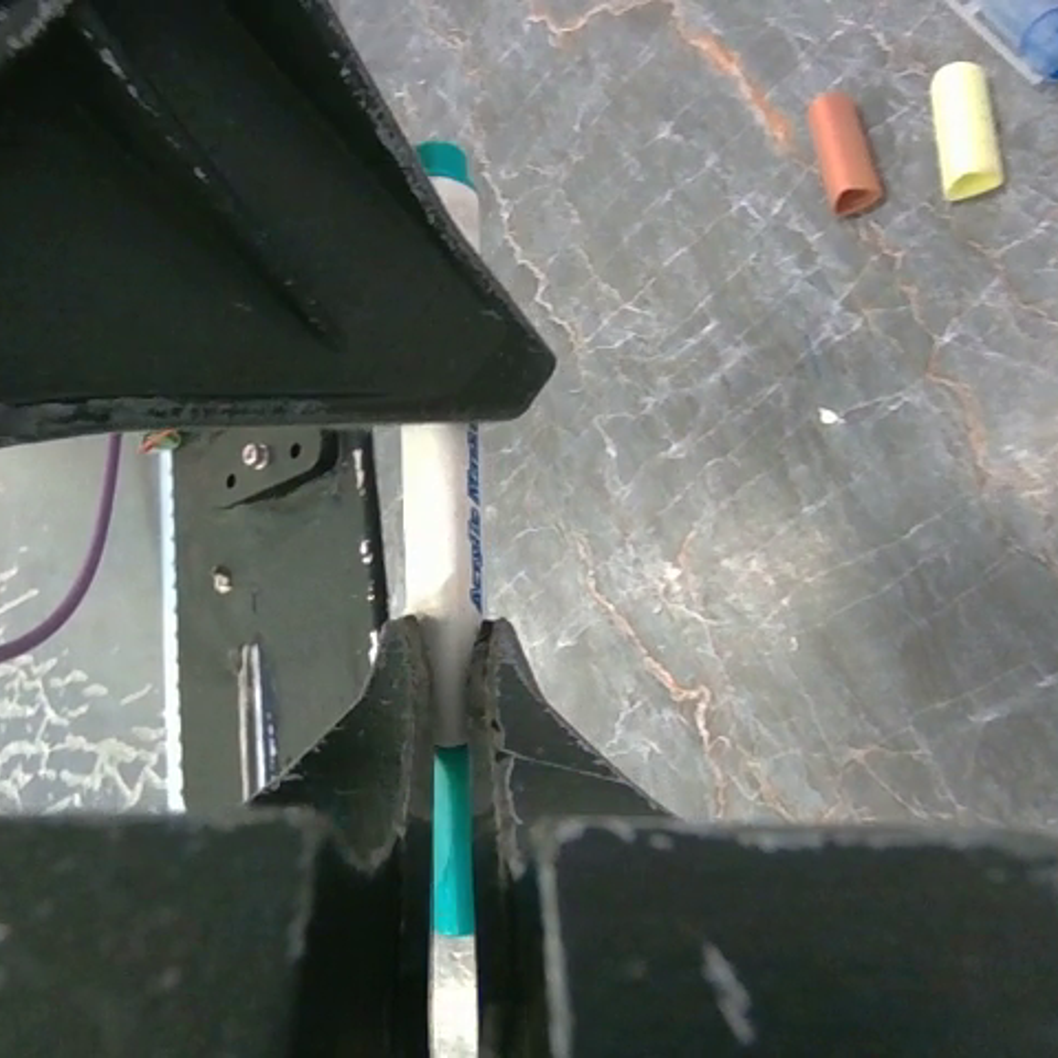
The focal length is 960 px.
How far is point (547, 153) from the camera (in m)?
0.319
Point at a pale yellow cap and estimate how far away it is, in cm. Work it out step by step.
Position in the image: (957, 89)
Opposite edges: (953, 65), (975, 195)
Apparent size = √((975 − 953)² + (195 − 65)²) = 132 px
Physical size ≈ 3.2 cm
Depth = focal length × physical size ÷ apparent size = 960 × 3.2 ÷ 132 = 23.3 cm
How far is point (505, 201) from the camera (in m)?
0.328
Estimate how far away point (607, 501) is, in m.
0.284
